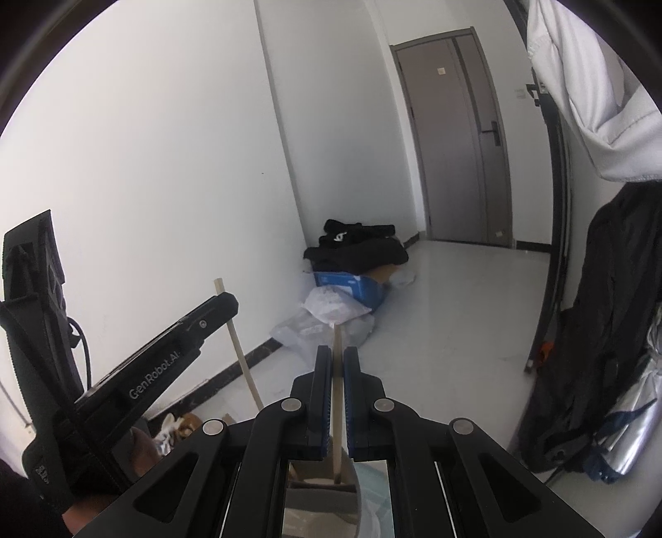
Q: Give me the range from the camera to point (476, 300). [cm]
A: Looks like 126.6 cm.
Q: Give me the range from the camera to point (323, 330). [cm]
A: Looks like 110.5 cm.
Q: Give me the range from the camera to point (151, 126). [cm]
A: Looks like 62.6 cm.
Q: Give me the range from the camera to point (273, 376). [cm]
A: Looks like 106.0 cm.
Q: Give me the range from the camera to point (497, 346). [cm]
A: Looks like 92.6 cm.
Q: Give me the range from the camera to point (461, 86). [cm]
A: Looks like 141.5 cm.
